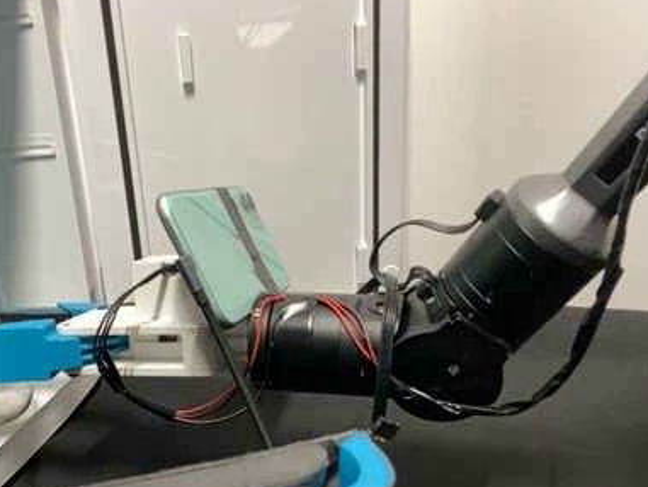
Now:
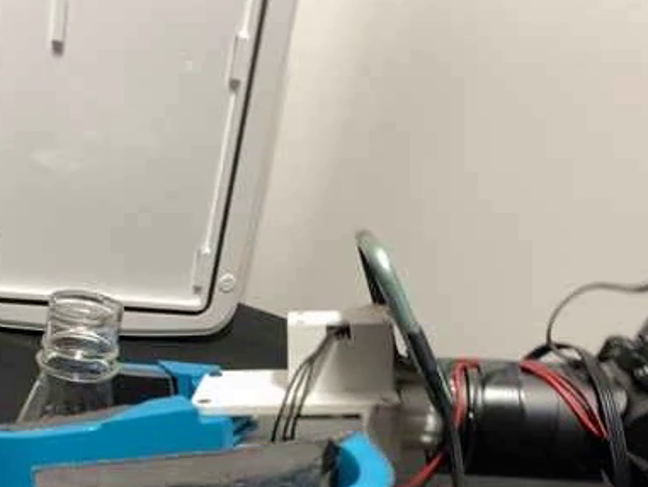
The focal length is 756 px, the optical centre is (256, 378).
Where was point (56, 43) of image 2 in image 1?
[187, 85]
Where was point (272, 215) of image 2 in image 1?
[420, 196]
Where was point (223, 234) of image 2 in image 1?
[376, 226]
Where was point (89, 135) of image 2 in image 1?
[231, 163]
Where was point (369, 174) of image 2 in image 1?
[517, 128]
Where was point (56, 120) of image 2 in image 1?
[200, 156]
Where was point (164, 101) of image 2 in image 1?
[295, 111]
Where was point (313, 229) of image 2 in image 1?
[466, 199]
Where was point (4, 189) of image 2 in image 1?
[165, 234]
